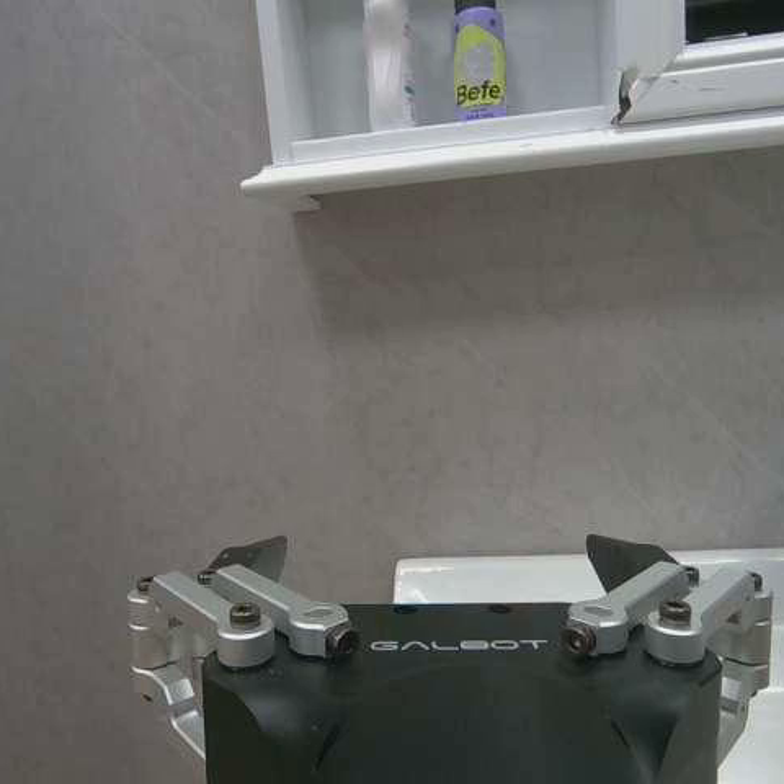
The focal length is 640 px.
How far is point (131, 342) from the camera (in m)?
0.683
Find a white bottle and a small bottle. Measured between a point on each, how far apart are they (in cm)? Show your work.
White bottle: pixel (389, 40), depth: about 52.8 cm
Small bottle: pixel (479, 56), depth: about 52.0 cm
Offset in the image plane: about 7.6 cm
Depth offset = 52.8 - 52.0 = 0.8 cm
Straight-line distance = sqrt(offset in the image plane^2 + depth offset^2) = sqrt(7.6^2 + 0.8^2) = 7.6 cm
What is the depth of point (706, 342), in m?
0.600
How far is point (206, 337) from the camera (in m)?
0.669
